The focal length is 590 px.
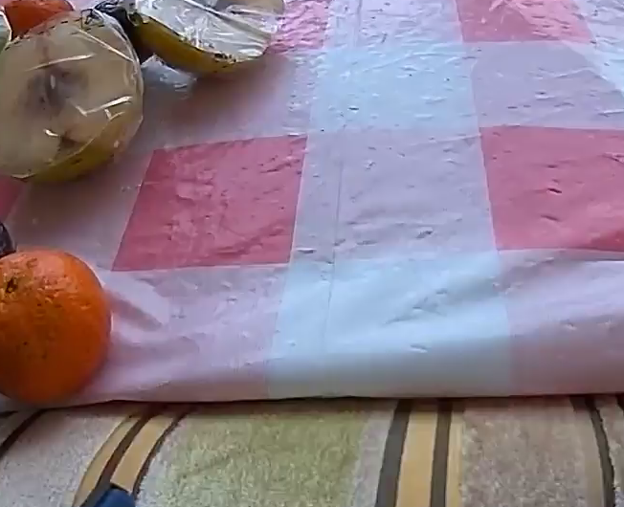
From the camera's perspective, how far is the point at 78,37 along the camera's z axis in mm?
193

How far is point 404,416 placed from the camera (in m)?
0.127

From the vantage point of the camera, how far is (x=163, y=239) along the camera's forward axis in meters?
0.178

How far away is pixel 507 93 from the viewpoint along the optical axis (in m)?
0.197

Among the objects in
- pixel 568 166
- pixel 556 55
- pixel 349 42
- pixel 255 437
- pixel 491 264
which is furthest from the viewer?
pixel 349 42

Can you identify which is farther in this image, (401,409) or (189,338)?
(189,338)

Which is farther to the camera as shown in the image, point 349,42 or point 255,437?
point 349,42

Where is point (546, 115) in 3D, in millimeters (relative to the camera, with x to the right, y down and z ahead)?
(78, -49, 187)

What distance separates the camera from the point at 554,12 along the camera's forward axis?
23.2 cm

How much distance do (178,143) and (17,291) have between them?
0.092 meters

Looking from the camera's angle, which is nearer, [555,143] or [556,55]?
[555,143]

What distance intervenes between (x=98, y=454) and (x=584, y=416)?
0.113 metres

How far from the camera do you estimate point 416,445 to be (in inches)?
4.63

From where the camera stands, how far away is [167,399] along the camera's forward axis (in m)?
0.141

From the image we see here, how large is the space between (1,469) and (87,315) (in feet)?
0.150

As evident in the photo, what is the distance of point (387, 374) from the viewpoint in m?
0.134

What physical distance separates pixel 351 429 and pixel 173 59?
0.151 metres

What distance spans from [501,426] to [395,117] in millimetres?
114

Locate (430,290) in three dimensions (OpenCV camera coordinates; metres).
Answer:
(0.030, 0.009, 0.148)

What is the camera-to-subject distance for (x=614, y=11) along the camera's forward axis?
0.754 feet

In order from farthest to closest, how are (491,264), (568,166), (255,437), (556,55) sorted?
(556,55)
(568,166)
(491,264)
(255,437)

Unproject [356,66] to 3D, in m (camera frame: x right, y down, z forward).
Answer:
(0.016, -0.072, 0.220)

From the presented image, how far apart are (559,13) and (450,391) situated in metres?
0.189
